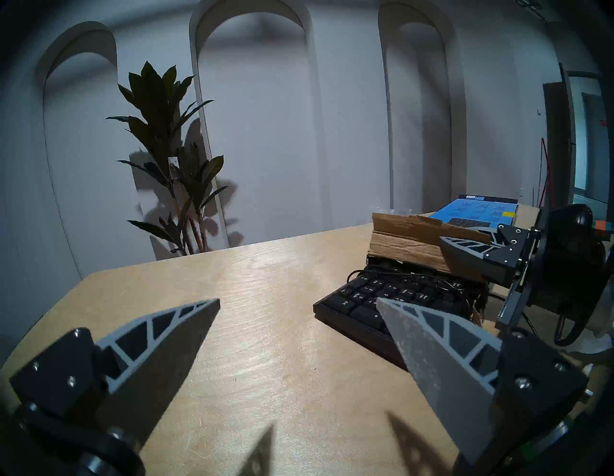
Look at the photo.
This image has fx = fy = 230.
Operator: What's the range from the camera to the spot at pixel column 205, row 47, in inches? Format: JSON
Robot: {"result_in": 56}
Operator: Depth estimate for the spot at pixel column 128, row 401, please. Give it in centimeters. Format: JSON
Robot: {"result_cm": 6}
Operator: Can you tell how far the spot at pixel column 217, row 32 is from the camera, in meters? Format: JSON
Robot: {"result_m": 1.39}
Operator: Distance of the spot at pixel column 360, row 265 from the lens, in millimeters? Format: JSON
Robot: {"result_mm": 382}
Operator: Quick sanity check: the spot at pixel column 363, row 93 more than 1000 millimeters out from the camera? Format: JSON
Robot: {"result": true}
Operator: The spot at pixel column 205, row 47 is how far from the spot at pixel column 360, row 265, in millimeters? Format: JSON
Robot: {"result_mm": 1872}
